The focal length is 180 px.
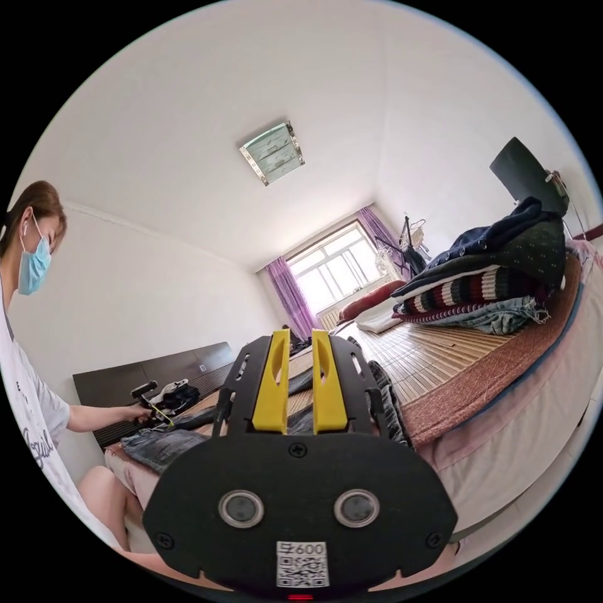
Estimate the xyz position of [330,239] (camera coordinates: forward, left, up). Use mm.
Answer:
(5023, -871, 2052)

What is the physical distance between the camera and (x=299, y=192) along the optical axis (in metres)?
3.069

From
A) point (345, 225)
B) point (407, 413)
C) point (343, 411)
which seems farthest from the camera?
point (345, 225)

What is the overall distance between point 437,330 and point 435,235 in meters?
3.831

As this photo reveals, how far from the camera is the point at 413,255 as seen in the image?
8.478 feet

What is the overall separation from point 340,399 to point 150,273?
9.003 ft

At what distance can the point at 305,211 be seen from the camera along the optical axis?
3.712m

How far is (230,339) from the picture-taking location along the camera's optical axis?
9.410 ft

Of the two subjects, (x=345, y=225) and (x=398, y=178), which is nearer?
(x=398, y=178)

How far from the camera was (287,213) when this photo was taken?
3510mm

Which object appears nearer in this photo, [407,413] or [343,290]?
[407,413]

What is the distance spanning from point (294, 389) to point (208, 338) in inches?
91.84

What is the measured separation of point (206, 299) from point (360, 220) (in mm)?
4526

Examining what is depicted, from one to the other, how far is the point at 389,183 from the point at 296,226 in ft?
8.111

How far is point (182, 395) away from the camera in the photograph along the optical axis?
3.715ft

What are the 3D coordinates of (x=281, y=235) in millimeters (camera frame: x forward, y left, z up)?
(4159, 497, 1811)

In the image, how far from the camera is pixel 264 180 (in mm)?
2401

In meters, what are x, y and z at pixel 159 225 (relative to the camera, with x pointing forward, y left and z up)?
(2.061, 2.234, 1.295)

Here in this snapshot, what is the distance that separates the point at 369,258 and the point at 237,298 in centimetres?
371.3

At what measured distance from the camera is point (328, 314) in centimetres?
487.1

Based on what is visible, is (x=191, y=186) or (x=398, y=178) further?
(x=398, y=178)

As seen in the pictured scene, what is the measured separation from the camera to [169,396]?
3.481 ft

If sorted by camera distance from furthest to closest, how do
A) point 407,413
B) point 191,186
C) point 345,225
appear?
point 345,225 → point 191,186 → point 407,413
